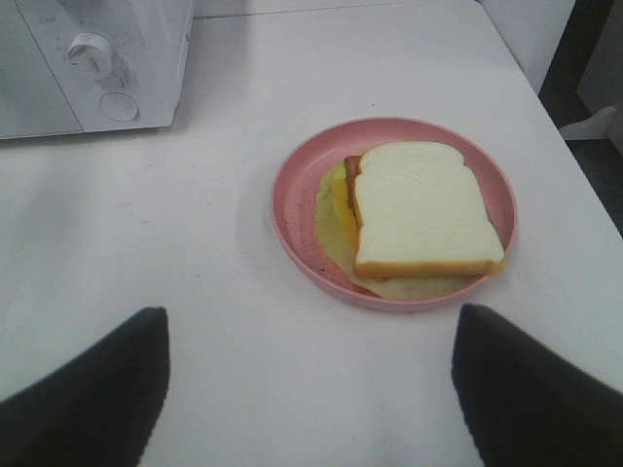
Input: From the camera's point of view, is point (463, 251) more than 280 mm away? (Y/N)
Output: Y
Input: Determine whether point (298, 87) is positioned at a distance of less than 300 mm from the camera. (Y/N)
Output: N
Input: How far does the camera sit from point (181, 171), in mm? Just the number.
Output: 495
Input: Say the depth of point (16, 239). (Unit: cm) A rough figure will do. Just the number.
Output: 45
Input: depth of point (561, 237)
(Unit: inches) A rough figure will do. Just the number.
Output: 17
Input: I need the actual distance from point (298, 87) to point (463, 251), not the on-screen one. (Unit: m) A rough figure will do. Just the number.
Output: 0.31
